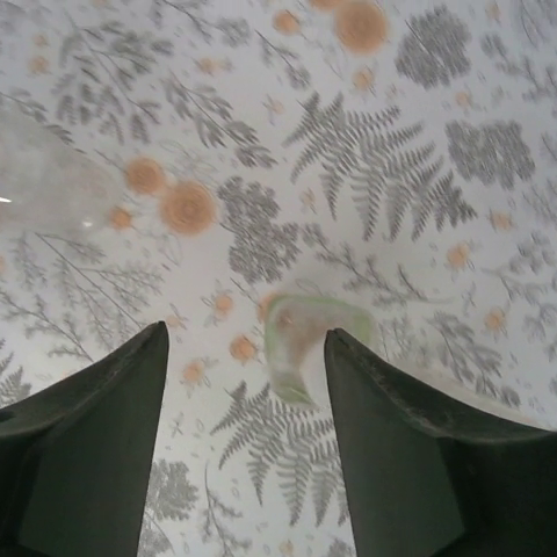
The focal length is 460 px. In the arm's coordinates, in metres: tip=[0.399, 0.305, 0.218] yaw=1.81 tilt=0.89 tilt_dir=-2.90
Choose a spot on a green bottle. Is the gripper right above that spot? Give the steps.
Green bottle: at (312, 341)
Where the gripper would land: (250, 306)
Offset right in the image: about 0.048 m
Offset up in the image: about -0.027 m
Image right, in the arm's axes = (cos(yaw), sin(yaw)) = (cos(1.81), sin(1.81)) = (-0.237, 0.972)
Image up, in the arm's axes = (-sin(yaw), cos(yaw)) = (-0.972, -0.237)
Move = offset right * image right + offset up * image up = 0.048 * (-0.237, 0.972) + (-0.027) * (-0.972, -0.237) = (0.015, 0.053) m
Goal = tip + move = (0.399, 0.305) + (0.015, 0.053) = (0.414, 0.358) m
Distance to move = sqrt(0.015^2 + 0.053^2) = 0.055 m
Lined up (within 0.02 m)? 0.055 >= 0.02, so no
